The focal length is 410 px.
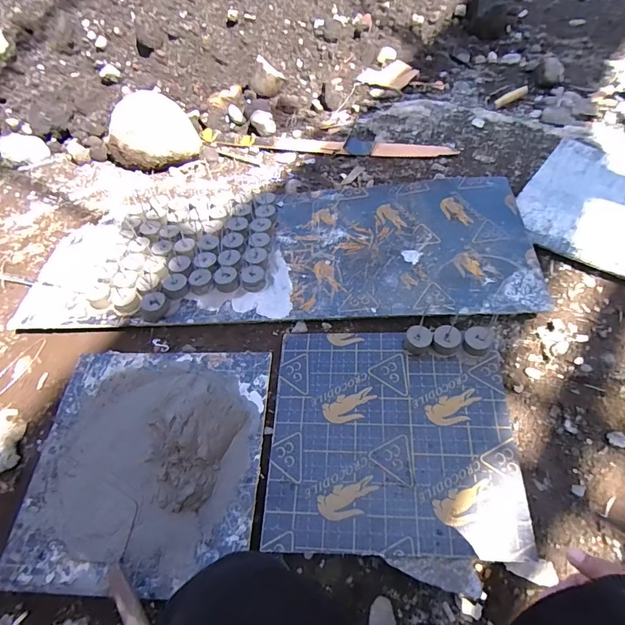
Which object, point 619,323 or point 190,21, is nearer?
point 619,323

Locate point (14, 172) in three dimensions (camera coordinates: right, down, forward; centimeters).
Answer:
(-104.3, -48.7, 149.3)

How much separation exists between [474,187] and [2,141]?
1645mm

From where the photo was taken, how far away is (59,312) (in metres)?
0.967

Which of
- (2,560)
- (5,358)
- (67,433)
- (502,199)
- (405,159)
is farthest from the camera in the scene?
(405,159)

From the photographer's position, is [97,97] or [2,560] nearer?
[2,560]

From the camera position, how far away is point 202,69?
1.613 metres

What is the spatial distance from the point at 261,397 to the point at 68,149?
1.300m

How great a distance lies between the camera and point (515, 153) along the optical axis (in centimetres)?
120.2

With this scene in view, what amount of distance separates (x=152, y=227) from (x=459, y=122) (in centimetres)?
101.5

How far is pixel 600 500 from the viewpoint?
678 millimetres

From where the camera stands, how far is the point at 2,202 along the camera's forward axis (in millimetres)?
1332

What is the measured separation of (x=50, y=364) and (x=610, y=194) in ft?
4.655

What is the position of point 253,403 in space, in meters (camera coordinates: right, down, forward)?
(-0.117, 0.182, 0.814)

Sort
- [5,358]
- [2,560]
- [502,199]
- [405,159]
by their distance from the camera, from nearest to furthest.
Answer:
[2,560]
[5,358]
[502,199]
[405,159]

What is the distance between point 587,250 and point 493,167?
1.260 ft

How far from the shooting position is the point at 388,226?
1054 millimetres

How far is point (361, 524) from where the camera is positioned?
66.9cm

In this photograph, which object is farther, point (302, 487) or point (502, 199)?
point (502, 199)

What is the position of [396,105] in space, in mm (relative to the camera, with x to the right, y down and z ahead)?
(318, -776, 1553)

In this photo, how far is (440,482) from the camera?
2.264ft

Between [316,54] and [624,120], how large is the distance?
1202 mm

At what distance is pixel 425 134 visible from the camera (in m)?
1.338
